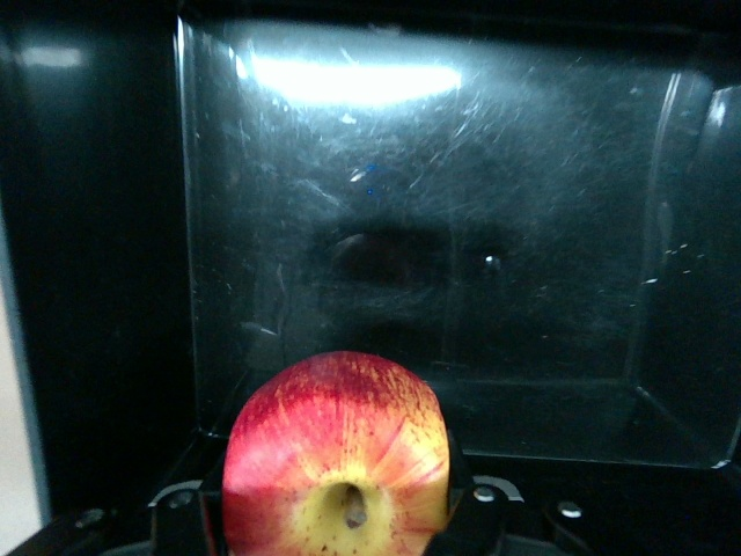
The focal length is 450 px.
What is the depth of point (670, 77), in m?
0.197
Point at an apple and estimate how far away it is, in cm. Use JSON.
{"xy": [338, 462], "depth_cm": 12.1}
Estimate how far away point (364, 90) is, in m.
0.201
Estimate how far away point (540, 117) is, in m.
0.203
